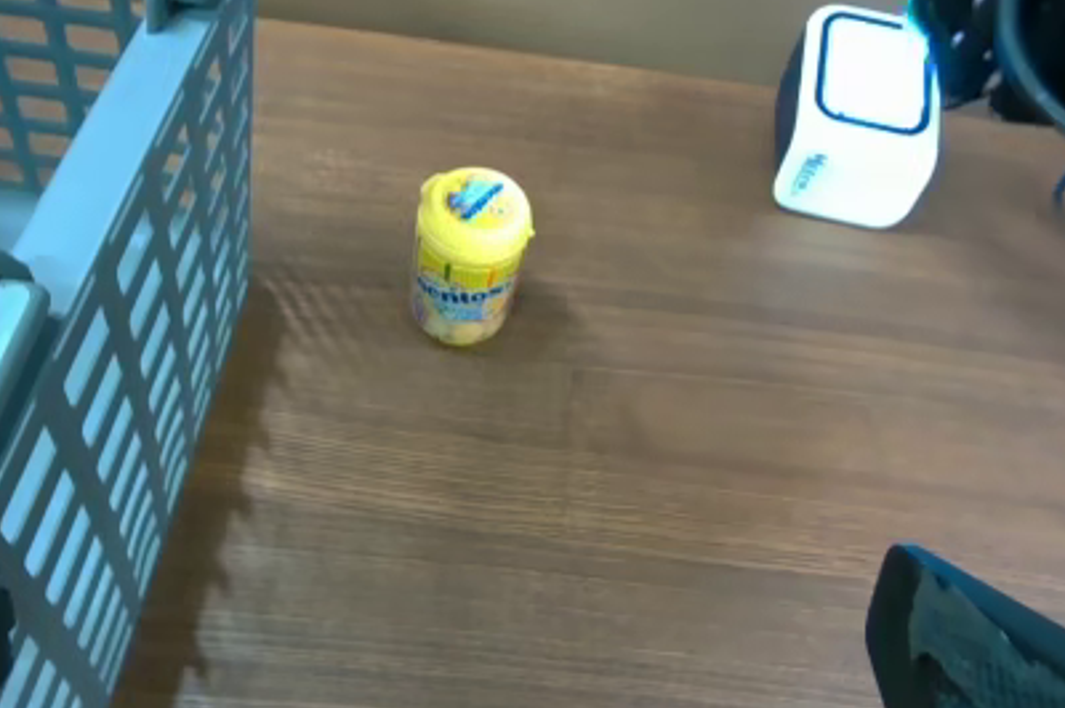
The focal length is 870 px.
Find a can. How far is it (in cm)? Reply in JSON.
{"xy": [472, 216], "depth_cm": 42.1}
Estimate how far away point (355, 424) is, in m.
0.452
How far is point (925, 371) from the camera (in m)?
0.502
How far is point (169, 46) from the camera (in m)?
0.202
